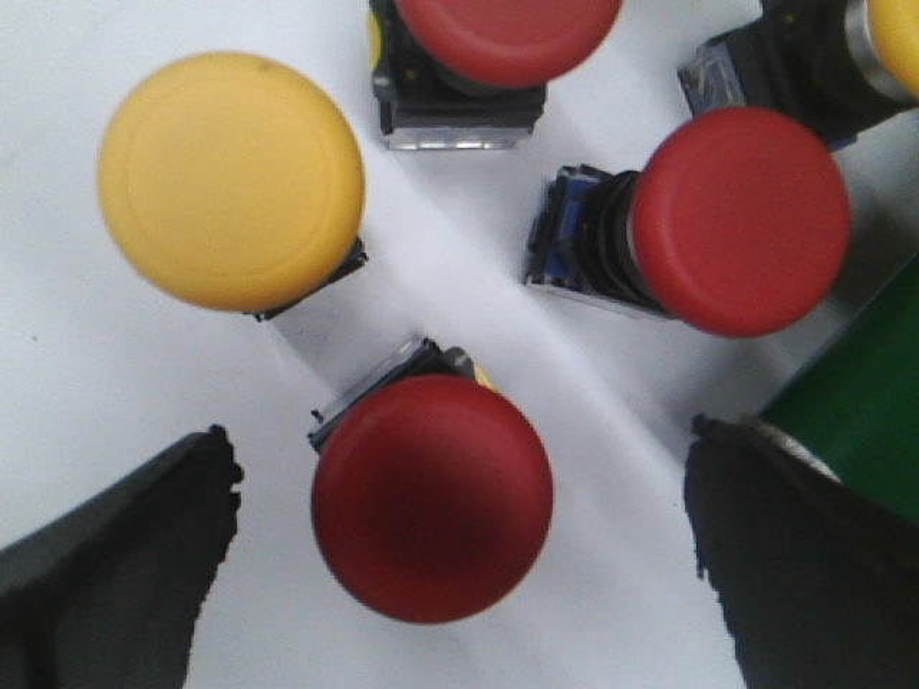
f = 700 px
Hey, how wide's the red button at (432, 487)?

approx. 37mm

